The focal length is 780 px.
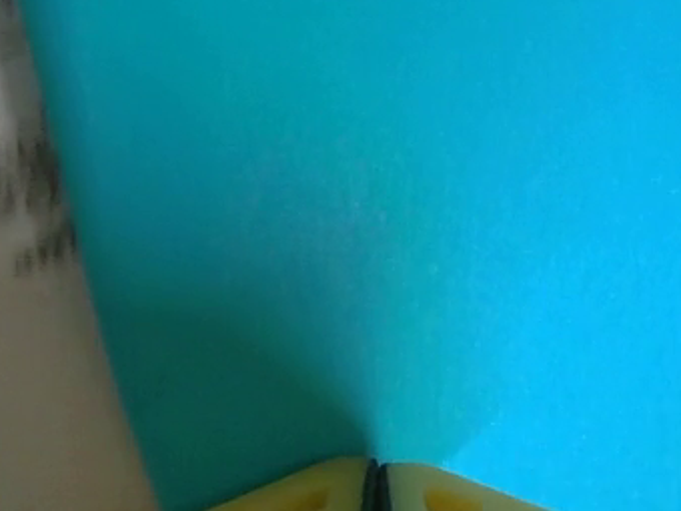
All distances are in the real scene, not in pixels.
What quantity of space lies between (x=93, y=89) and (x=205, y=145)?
0.011 metres

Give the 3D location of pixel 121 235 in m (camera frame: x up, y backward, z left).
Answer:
(0.002, -0.069, 0.019)

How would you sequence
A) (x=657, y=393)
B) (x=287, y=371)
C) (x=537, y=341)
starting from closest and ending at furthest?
1. (x=287, y=371)
2. (x=537, y=341)
3. (x=657, y=393)

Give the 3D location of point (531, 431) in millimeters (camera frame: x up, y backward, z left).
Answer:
(-25, -110, -27)

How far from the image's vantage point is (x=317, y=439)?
0.088 meters

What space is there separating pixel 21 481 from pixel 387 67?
53 mm

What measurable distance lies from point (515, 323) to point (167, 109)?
0.181 ft

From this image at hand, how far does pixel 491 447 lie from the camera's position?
0.347 feet

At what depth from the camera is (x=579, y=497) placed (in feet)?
0.399

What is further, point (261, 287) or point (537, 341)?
point (537, 341)

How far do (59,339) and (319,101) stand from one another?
3.3 cm

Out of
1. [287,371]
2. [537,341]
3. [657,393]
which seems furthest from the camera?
[657,393]

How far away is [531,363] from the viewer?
0.106 m

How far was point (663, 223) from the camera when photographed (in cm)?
11.4

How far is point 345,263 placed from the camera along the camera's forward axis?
0.084 meters

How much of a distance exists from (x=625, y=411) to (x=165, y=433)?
7.7 cm

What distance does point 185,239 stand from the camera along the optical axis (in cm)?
7.3

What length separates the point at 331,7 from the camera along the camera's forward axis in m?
0.074

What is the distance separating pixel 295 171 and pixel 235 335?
0.057 ft

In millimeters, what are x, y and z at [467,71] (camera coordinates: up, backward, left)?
(21, -86, -14)

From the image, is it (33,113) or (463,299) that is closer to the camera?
(33,113)

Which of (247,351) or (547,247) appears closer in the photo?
(247,351)

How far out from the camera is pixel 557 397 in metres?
0.112
